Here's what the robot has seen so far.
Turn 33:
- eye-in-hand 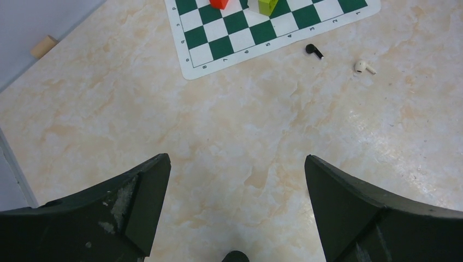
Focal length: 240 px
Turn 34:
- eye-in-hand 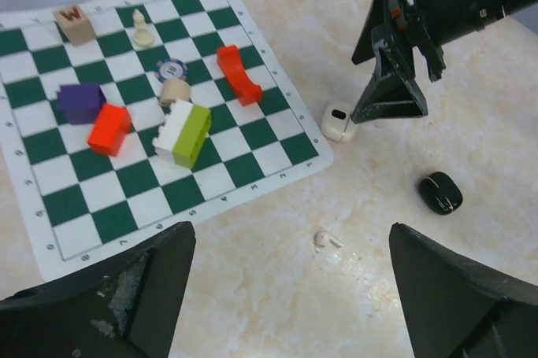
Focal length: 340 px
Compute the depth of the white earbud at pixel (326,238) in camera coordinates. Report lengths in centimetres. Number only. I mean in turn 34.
37.7

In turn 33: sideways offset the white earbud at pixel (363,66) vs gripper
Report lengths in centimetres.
18.7 right

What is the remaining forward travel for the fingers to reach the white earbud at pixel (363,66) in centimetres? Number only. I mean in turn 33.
21.1

